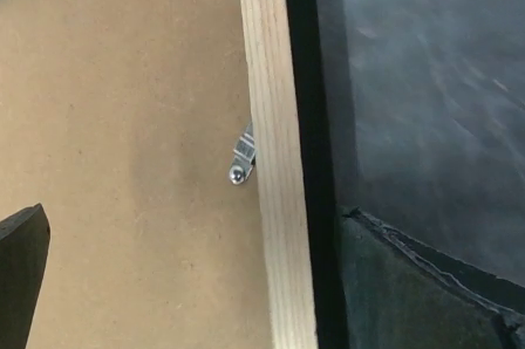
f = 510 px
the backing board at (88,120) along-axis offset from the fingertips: 7.0 centimetres.
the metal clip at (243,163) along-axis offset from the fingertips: 2.5 centimetres.
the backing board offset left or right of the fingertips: Left 4.4 centimetres.
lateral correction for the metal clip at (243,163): Right 1.8 centimetres.
